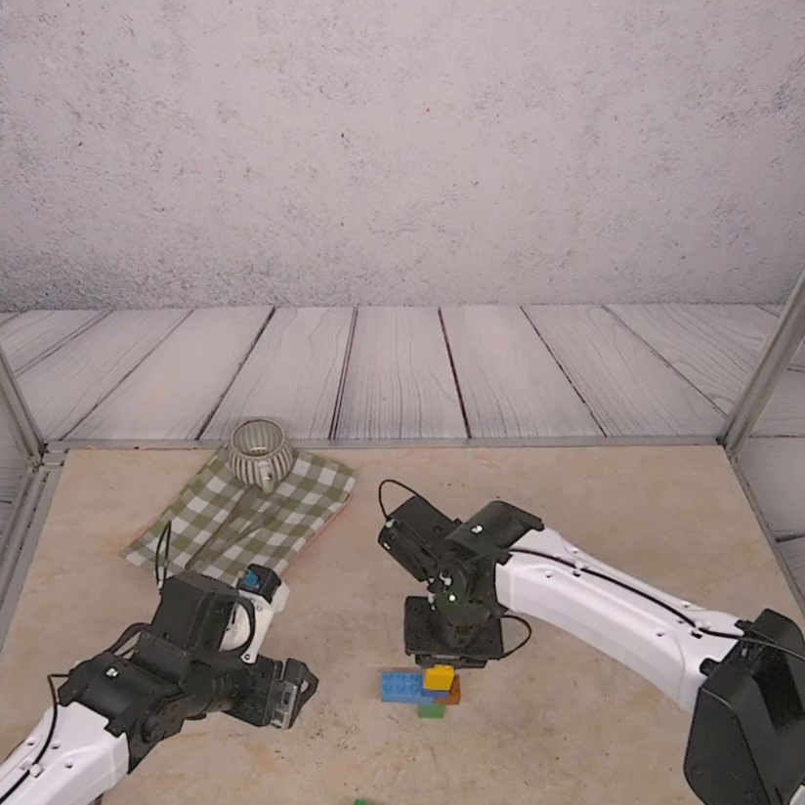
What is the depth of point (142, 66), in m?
0.84
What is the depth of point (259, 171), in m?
0.93
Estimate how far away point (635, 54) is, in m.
0.83
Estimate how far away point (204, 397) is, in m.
1.21
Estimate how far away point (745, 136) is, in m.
0.90
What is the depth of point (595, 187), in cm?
94.8
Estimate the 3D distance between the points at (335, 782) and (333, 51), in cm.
84.1
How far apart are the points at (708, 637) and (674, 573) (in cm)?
60.8
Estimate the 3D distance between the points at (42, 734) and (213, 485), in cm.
67.8
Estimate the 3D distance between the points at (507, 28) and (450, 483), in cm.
61.8
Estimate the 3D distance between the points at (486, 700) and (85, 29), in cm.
91.1
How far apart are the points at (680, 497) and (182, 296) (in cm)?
82.8
